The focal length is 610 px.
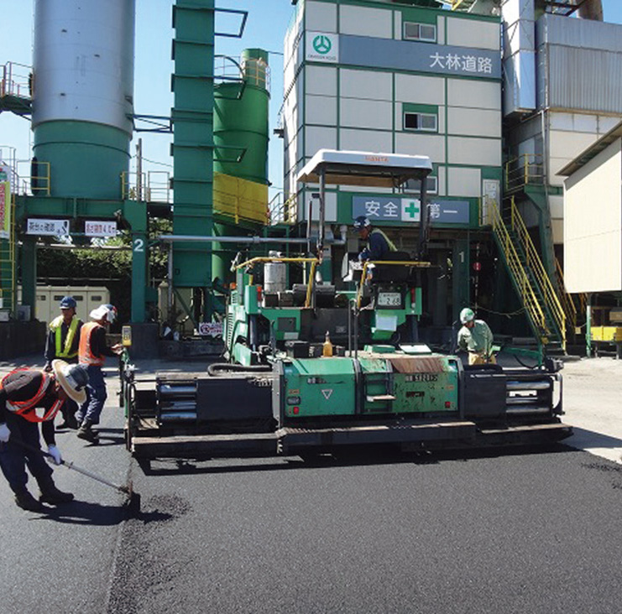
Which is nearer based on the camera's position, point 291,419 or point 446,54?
point 291,419

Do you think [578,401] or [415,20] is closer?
[578,401]

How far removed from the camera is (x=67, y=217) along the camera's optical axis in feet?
58.9

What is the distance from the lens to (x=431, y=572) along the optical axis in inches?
143

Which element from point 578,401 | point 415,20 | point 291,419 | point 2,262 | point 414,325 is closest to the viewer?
point 291,419

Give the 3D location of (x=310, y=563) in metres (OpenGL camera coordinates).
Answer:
(-0.01, -1.59, -3.77)

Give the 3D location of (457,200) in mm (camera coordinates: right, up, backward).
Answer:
(5056, 3684, -20891)

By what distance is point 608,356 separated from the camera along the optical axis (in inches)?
675

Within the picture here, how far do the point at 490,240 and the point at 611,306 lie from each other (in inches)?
204

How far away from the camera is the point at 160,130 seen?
19891mm

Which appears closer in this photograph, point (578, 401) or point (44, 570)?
point (44, 570)

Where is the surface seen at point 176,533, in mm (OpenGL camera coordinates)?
(-937, -1578, -4234)

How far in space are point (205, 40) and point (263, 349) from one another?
14823 millimetres

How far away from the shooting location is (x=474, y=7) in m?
23.8

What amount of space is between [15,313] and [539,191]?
16780 mm

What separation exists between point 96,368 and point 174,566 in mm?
4196

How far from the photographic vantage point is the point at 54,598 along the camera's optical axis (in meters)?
3.35

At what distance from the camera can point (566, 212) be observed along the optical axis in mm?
18234

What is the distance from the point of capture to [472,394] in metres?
6.44

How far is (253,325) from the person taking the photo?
761 cm

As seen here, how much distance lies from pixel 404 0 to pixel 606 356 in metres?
15.2

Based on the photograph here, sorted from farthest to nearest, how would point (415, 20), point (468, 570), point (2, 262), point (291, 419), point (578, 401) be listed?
point (415, 20) > point (2, 262) > point (578, 401) > point (291, 419) > point (468, 570)

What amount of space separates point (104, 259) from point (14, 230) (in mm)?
13030
